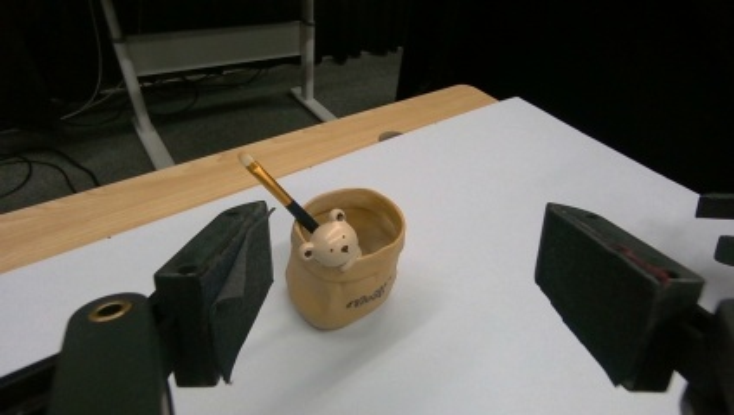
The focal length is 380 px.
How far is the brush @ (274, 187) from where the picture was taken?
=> The depth of the brush @ (274, 187) is 233 mm.
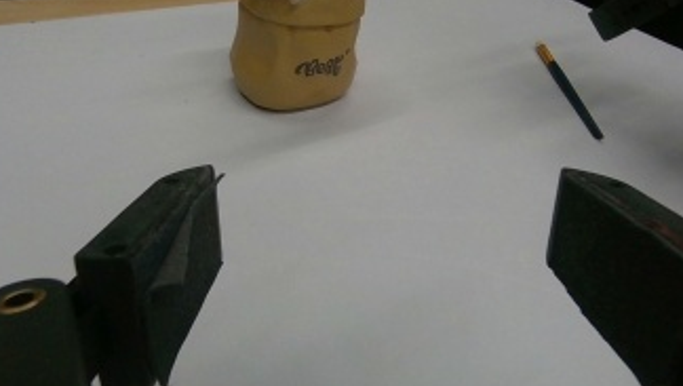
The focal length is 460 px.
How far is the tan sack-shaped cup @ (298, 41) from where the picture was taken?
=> The depth of the tan sack-shaped cup @ (298, 41) is 266 mm.
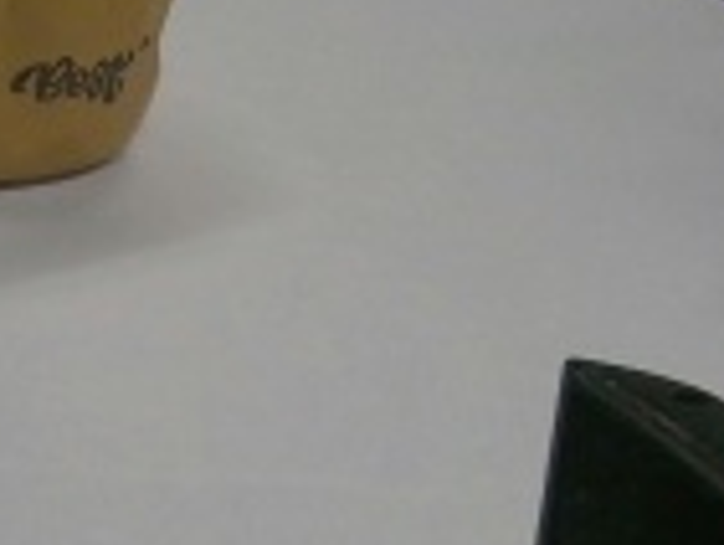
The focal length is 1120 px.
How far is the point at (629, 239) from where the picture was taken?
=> The depth of the point at (629, 239) is 386 mm.
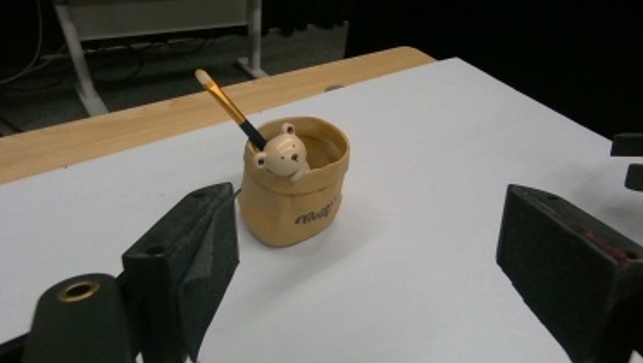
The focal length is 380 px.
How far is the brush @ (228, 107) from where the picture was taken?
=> The depth of the brush @ (228, 107) is 256 mm.
